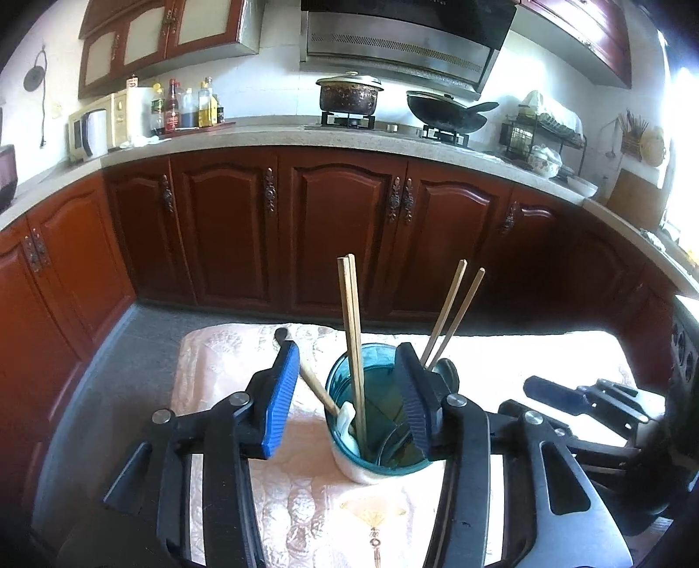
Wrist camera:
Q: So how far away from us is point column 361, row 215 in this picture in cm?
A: Roughly 85.2 centimetres
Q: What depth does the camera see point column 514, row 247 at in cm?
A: Roughly 90.0 centimetres
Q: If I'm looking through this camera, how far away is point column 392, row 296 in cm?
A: Roughly 104.7 centimetres
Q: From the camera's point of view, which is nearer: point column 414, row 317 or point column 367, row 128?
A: Point column 367, row 128
